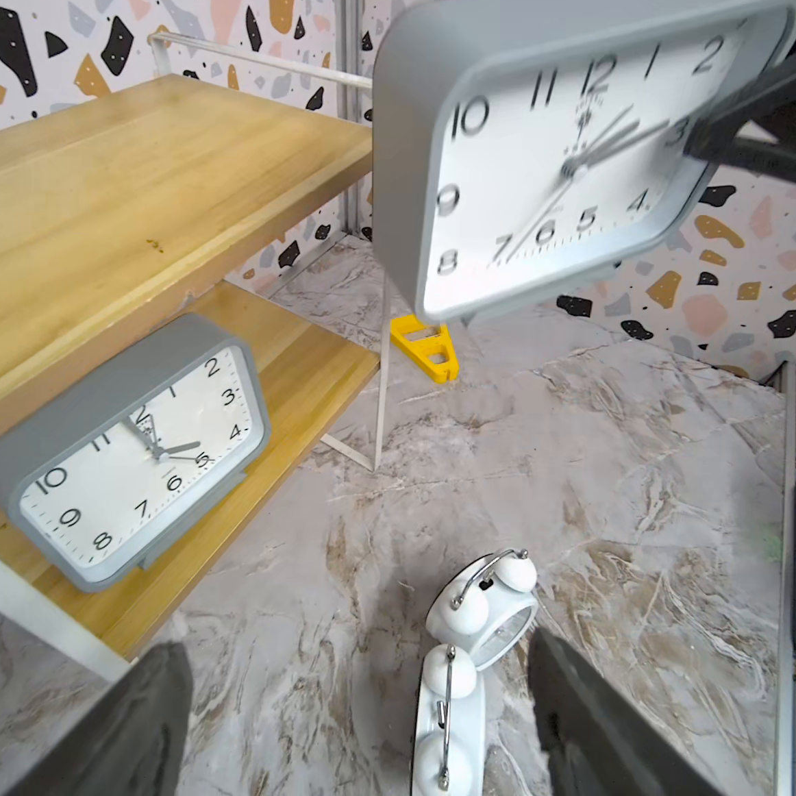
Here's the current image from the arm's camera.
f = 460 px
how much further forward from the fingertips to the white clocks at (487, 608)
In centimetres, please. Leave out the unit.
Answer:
17.6
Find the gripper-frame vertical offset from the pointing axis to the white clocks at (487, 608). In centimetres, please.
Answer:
down 19.3
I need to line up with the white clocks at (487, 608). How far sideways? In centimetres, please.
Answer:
right 9.3
